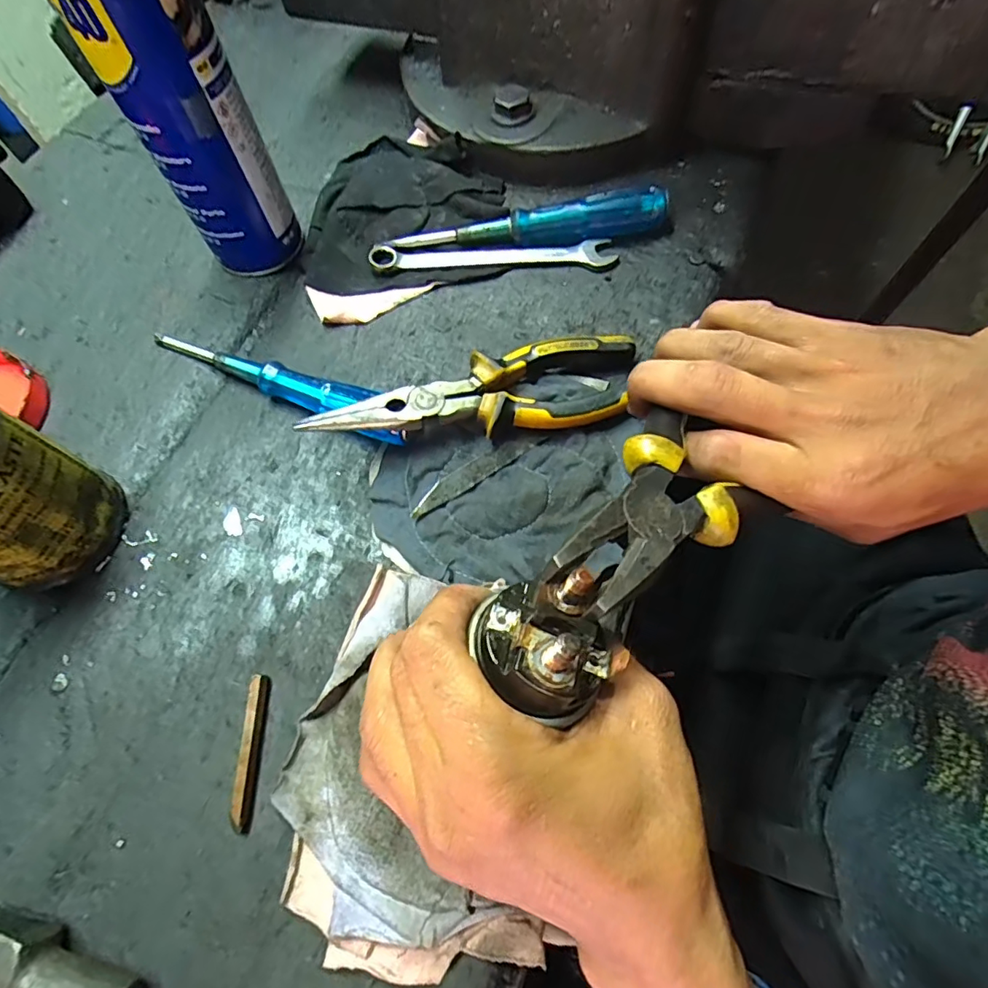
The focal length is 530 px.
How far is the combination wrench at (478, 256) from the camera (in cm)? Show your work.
Edges: (368, 258), (616, 255)
True size across the view: about 17.1 cm
Size in the image = sqrt((616 - 368)^2 + (258 - 255)^2) = 248 px
Depth = focal length * true size / size in the image = 530 * 17.1 / 248 = 36.5 cm
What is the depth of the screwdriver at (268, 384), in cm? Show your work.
Edges: (154, 336), (405, 440)
True size across the view: about 16.9 cm
Size in the image = sqrt((405 - 154)^2 + (440 - 336)^2) = 272 px
Depth = focal length * true size / size in the image = 530 * 16.9 / 272 = 32.9 cm
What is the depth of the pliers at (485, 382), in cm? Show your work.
Edges: (301, 431), (623, 386)
True size across the view: about 18.6 cm
Size in the image = sqrt((623 - 301)^2 + (431 - 386)^2) = 325 px
Depth = focal length * true size / size in the image = 530 * 18.6 / 325 = 30.3 cm
